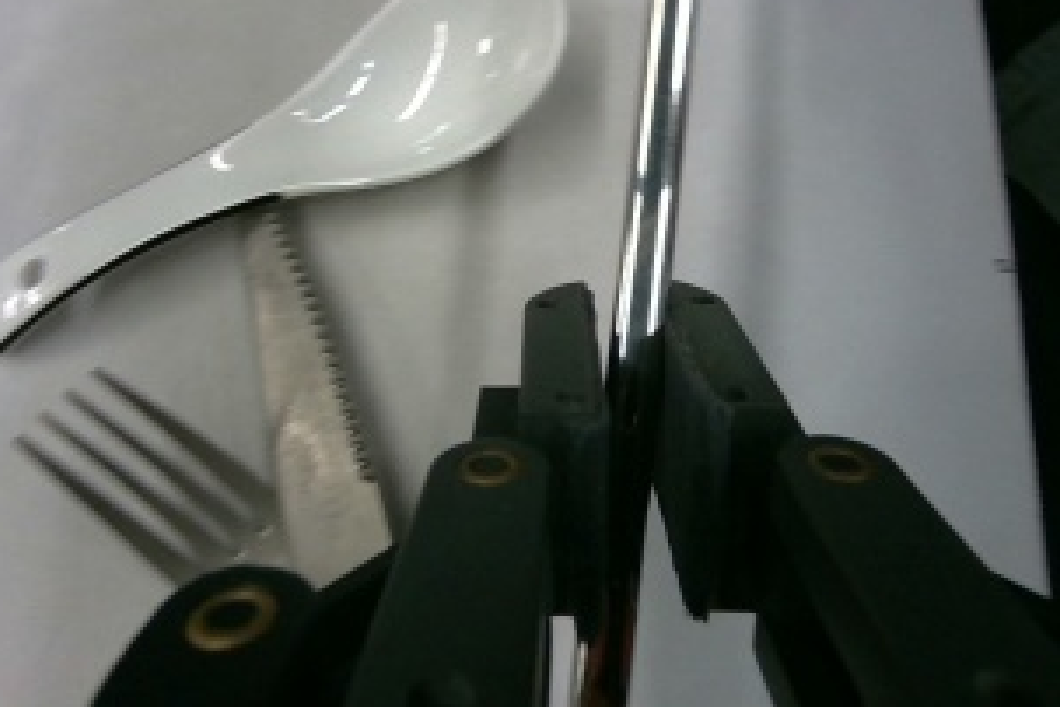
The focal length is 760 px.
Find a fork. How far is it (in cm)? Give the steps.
Pixel: (215, 526)
Edge pixels: (121, 538), (207, 441)
Apparent span = √((207 - 121)² + (538 - 441)²) = 130 px
True span ≈ 2.3 cm
Distance = focal length · true span / apparent span = 760 · 2.3 / 130 = 13.4 cm
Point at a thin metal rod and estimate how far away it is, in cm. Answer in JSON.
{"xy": [645, 323], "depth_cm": 9.5}
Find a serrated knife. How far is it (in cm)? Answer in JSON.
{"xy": [330, 498], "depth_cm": 13.6}
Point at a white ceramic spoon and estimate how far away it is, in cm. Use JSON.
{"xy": [435, 78], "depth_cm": 15.8}
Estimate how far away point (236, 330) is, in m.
0.152
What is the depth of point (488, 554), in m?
0.059
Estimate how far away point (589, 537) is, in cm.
7.7
